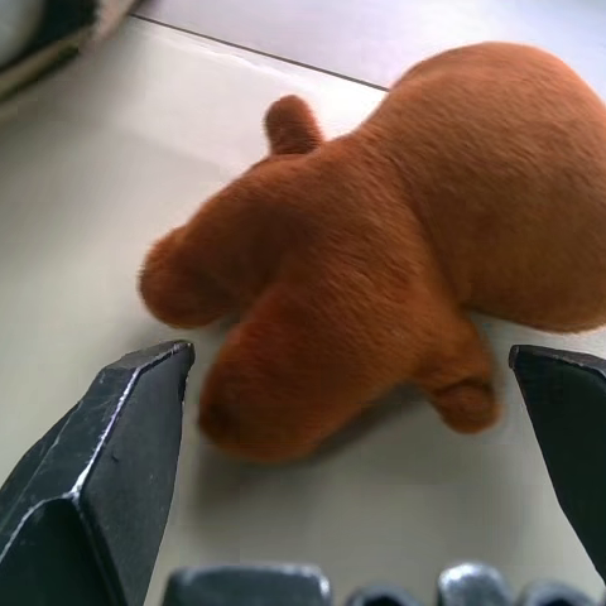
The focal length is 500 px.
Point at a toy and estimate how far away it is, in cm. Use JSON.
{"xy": [421, 240], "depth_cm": 9.1}
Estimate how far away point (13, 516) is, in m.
0.055
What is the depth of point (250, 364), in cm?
9.2
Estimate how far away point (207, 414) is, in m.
0.098
